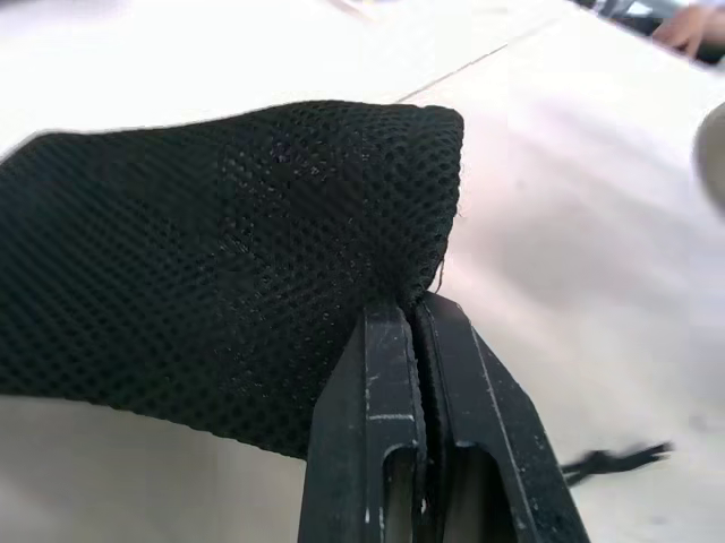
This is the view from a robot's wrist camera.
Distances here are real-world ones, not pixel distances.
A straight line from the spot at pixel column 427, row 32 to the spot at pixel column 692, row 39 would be 88.9 centimetres long.
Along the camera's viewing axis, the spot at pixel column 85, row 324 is 11.0 centimetres out.
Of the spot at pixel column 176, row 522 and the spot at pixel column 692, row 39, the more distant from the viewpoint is the spot at pixel column 692, row 39.
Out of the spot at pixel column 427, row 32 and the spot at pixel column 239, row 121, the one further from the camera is the spot at pixel column 427, row 32.
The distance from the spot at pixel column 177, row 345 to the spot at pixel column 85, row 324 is 2.7 centimetres.
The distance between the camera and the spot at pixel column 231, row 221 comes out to 11.9 centimetres.
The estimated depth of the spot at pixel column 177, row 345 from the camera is 10.4 centimetres.
